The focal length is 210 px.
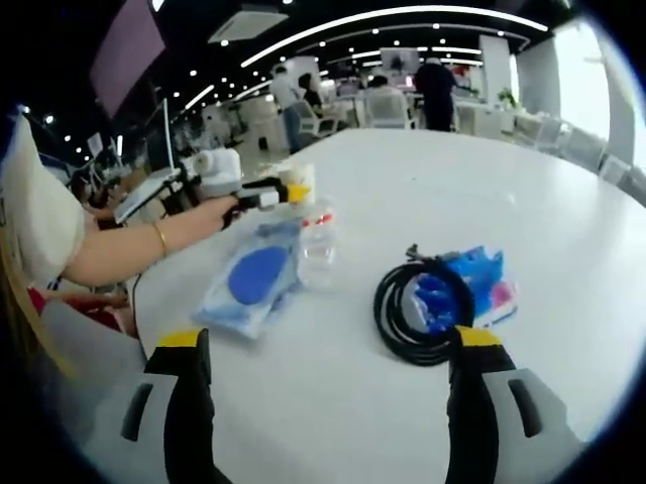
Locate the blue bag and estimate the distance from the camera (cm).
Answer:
(252,282), 27.1 cm

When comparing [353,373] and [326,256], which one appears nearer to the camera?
[353,373]

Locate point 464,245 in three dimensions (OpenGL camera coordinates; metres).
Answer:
(0.196, -0.011, -0.262)

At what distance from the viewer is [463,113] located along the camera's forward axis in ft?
6.775

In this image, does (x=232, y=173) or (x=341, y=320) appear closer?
(x=341, y=320)

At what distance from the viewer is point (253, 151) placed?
14.676ft

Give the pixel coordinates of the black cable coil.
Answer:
(414, 313)

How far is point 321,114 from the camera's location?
2.529 metres

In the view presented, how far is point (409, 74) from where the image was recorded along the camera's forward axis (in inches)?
89.27

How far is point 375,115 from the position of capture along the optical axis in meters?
2.188

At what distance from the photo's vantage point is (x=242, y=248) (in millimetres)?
340

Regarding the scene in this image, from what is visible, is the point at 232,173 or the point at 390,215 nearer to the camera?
the point at 232,173

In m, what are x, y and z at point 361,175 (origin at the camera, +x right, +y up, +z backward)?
(0.083, 0.152, -0.507)

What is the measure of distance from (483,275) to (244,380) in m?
0.288

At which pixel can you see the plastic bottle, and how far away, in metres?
(315, 234), 0.269 metres

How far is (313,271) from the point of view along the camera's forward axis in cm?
26.1

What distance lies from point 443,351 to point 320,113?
2953mm

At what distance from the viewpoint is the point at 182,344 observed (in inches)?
2.91

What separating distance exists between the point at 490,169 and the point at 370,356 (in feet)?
1.822

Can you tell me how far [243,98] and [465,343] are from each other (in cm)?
555.1

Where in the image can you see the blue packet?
(474, 287)
